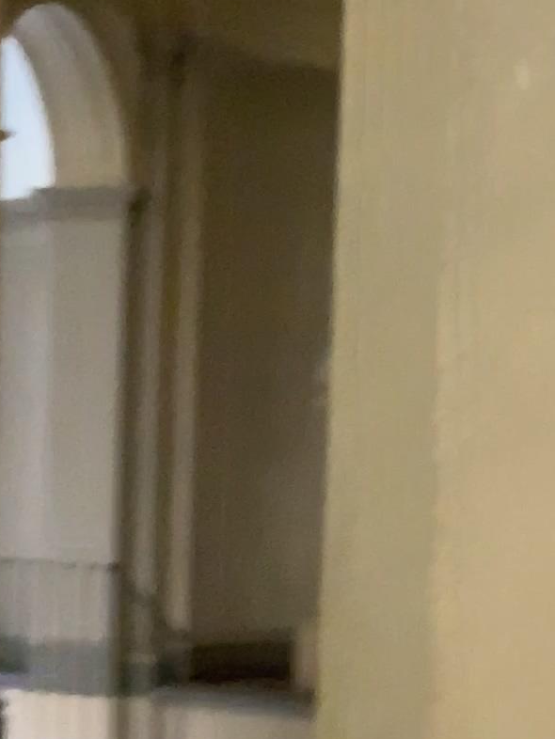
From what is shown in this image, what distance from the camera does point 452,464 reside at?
1641 millimetres

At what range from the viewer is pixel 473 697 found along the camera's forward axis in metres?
1.60

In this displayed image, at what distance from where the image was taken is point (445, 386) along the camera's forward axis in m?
1.66

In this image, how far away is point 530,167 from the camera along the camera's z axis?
162cm
